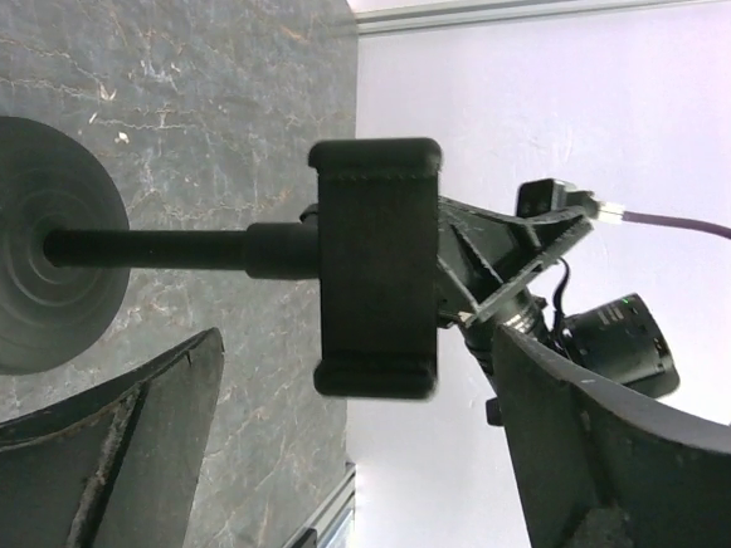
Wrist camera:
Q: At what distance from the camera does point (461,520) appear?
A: 0.751 m from the camera.
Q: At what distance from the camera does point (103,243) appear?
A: 0.202 m from the camera.
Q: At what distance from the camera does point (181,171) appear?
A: 0.338 m from the camera.
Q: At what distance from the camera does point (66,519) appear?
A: 0.070 m from the camera.
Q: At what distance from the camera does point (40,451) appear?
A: 0.065 m from the camera.
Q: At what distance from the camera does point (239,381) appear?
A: 0.421 m from the camera.
